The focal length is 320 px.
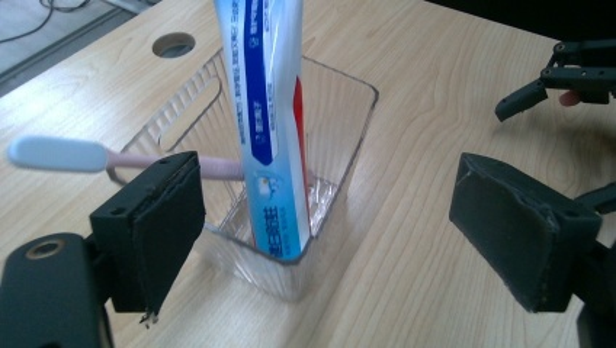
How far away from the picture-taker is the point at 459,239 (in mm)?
236

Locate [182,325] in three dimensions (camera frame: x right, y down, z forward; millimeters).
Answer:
(-81, 99, 204)

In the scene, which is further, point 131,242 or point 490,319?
point 490,319

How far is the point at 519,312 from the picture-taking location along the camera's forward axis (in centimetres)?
20.8

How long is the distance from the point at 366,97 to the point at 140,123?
22.7 centimetres

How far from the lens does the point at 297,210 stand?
17.7 cm

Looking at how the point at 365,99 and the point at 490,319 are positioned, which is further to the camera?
the point at 490,319

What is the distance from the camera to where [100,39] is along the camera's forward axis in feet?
1.20

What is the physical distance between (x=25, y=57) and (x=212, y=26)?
54.84 inches

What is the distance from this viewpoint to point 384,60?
13.82 inches

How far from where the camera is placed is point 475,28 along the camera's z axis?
38.7cm

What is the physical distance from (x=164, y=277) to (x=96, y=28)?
1.72 m

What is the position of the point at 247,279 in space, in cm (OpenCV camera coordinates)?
(-3.9, 7.1, 21.0)

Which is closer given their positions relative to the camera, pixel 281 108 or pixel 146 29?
pixel 281 108

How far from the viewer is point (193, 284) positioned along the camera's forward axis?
0.714 feet

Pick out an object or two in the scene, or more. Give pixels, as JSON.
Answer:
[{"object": "clear holder", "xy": [342, 137]}]

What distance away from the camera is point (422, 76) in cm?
33.8

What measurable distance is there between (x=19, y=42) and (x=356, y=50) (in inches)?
64.72
